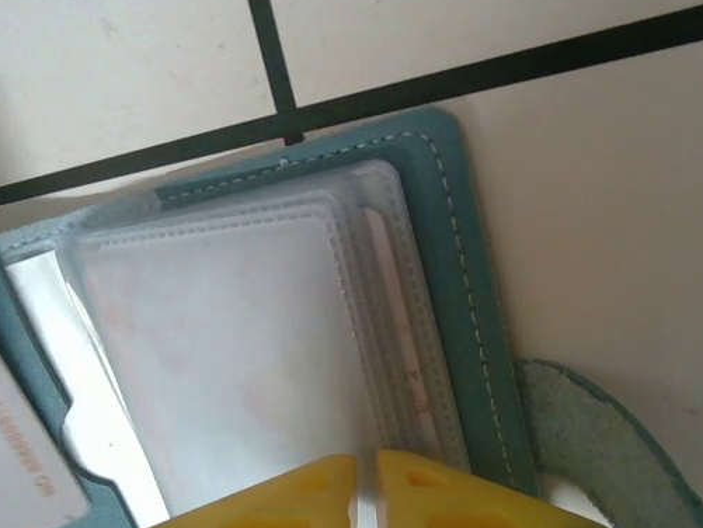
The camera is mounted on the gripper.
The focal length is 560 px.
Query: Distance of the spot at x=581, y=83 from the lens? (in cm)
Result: 7.2 centimetres.
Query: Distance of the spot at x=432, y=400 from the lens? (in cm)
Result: 8.7 centimetres.
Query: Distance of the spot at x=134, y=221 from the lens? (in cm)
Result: 10.2 centimetres.
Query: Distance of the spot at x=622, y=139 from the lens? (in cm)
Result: 7.2 centimetres.
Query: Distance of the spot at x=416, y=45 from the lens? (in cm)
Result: 7.9 centimetres.
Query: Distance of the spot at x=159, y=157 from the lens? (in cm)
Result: 10.4 centimetres.
